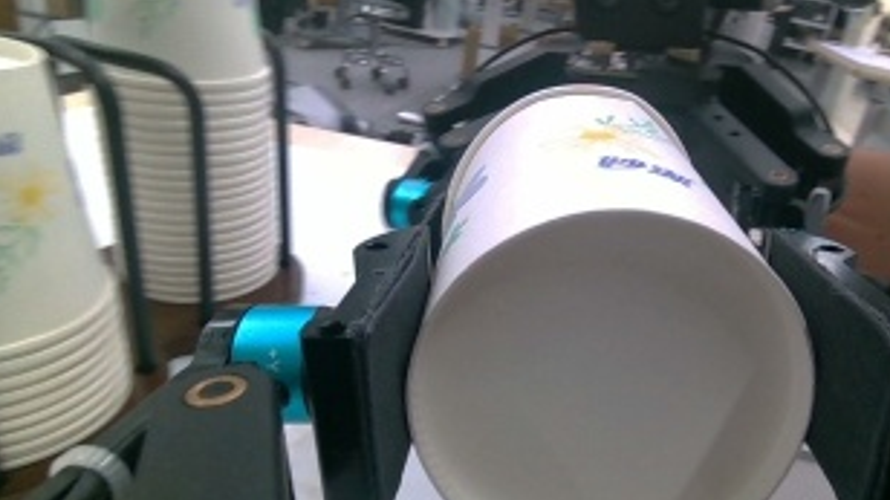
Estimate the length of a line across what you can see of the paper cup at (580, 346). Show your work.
Real size ≈ 5.2 cm
Edge pixels: (422, 461), (741, 231)
Size in the image = √((741 - 422)² + (461 - 231)²) = 393 px
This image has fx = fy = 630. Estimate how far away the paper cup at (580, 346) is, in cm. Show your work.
Depth = focal length × real size / size in the image = 630 × 5.2 / 393 = 8.3 cm
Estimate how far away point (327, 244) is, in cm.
39.7
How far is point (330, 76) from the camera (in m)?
3.178
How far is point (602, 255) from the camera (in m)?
0.079
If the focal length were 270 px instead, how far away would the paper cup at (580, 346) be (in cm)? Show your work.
Depth = focal length × real size / size in the image = 270 × 5.2 / 393 = 3.6 cm
